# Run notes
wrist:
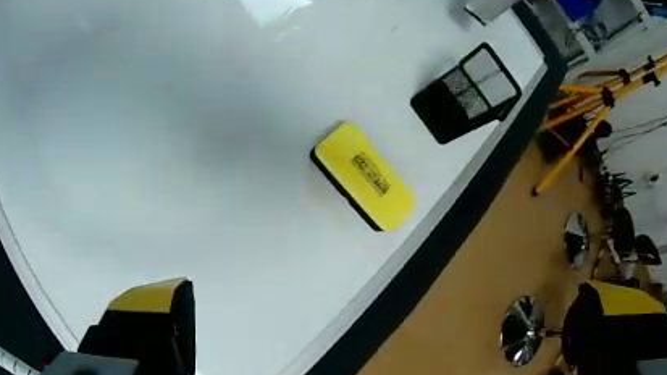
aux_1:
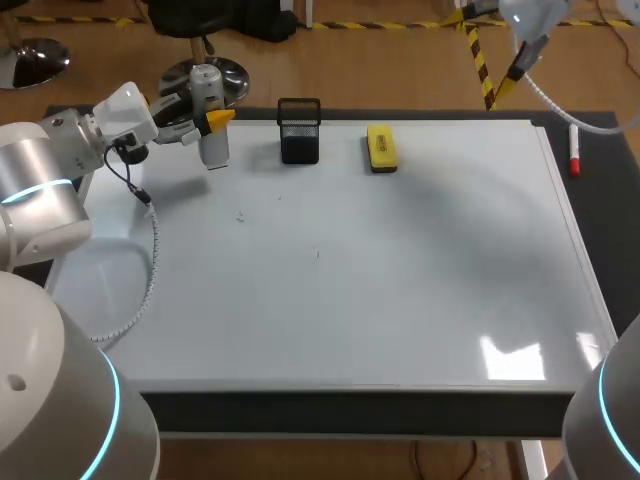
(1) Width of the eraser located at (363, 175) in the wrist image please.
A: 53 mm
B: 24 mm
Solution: A
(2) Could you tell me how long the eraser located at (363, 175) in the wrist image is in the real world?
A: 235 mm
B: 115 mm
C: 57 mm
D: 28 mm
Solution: B
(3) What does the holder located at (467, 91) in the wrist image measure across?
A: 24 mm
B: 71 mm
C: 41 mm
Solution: B
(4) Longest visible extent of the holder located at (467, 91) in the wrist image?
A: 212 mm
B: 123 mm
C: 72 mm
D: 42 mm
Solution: B
